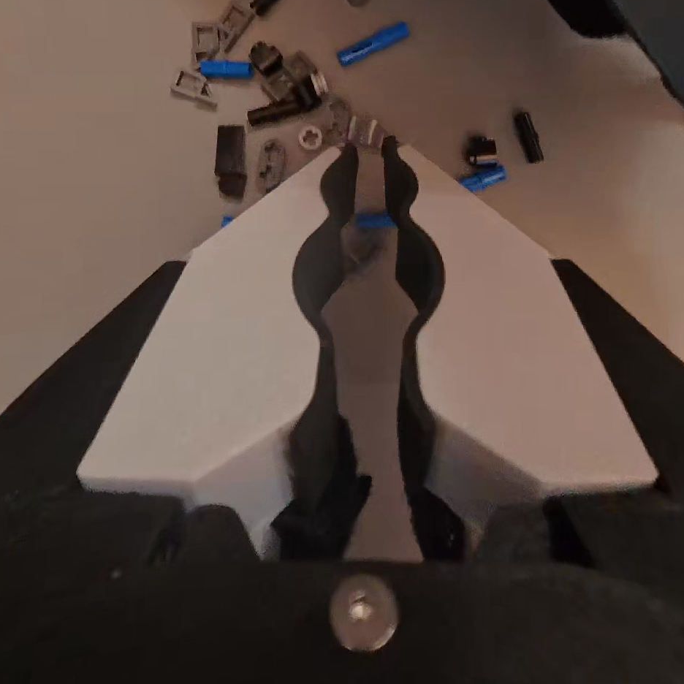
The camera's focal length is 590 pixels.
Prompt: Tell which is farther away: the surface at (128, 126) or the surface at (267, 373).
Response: The surface at (128, 126)

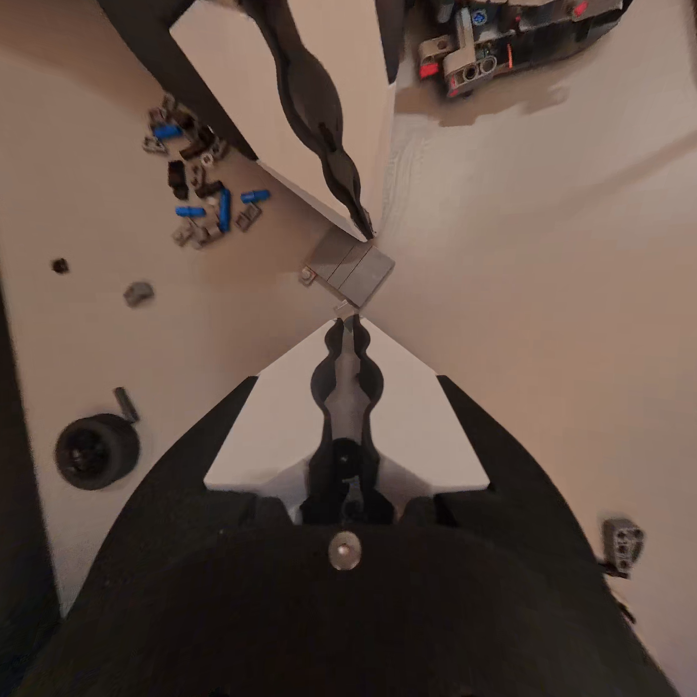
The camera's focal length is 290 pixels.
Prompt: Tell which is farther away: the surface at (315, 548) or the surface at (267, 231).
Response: The surface at (267, 231)

